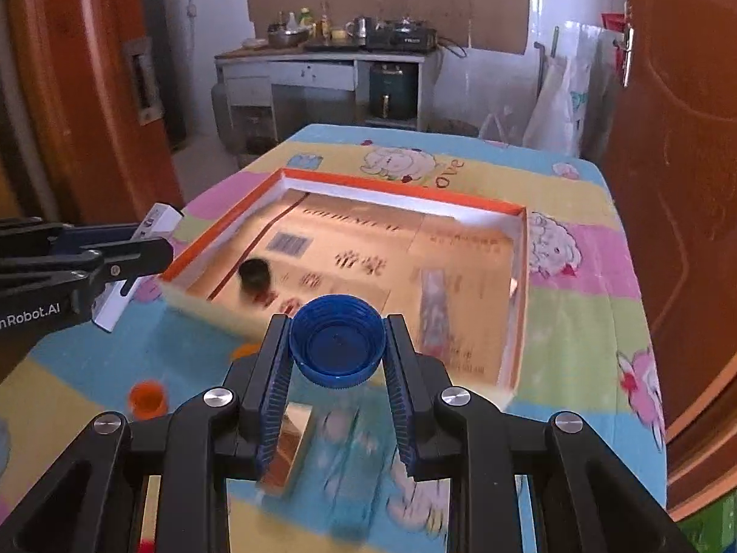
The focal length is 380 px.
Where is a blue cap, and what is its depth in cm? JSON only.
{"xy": [337, 340], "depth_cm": 11.4}
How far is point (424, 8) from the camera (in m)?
1.859
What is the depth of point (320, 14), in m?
2.096
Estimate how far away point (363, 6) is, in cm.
198.1
